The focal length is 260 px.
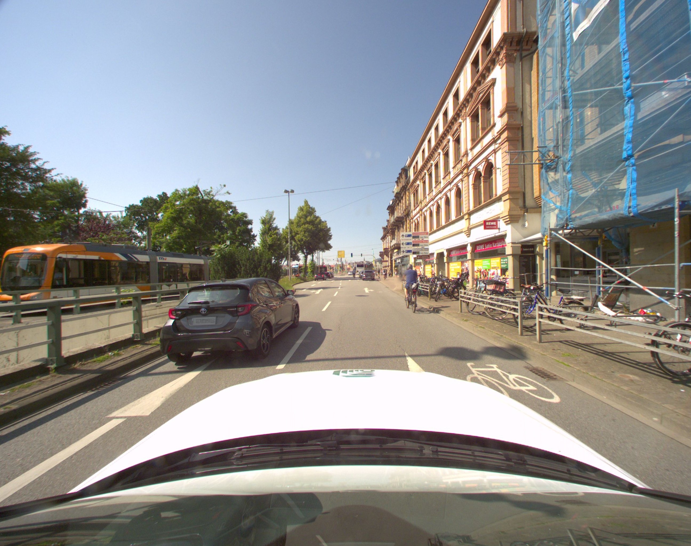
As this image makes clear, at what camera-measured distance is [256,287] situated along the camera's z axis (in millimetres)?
5147

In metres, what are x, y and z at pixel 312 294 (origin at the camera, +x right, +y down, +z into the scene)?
(-2.41, 1.49, 16.61)

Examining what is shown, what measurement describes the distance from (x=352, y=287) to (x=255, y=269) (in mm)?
8805

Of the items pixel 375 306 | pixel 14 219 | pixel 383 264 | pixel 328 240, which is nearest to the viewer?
pixel 375 306

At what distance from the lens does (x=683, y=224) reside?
6354 mm

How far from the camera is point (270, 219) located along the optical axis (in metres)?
23.2

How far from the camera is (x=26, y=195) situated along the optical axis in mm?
18442

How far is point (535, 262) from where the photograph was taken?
13.3 m

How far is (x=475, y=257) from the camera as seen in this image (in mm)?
17770

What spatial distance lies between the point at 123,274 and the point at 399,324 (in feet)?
56.7

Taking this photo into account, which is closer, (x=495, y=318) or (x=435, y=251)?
(x=495, y=318)

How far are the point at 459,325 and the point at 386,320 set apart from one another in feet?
6.58

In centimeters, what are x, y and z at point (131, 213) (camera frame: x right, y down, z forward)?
(-4878, -1268, 5761)

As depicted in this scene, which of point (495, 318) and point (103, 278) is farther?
point (103, 278)

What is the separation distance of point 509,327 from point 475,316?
1560 millimetres

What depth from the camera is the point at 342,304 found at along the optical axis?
1148 cm

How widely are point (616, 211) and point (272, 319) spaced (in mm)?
8232

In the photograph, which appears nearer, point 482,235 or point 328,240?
point 482,235

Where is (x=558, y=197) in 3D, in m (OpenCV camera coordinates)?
(6.23, -2.19, 7.74)

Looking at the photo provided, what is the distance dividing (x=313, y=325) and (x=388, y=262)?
54.9 metres

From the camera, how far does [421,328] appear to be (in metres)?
6.74

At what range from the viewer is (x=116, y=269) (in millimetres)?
16609

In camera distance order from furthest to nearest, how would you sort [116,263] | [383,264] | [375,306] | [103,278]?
[383,264], [116,263], [103,278], [375,306]
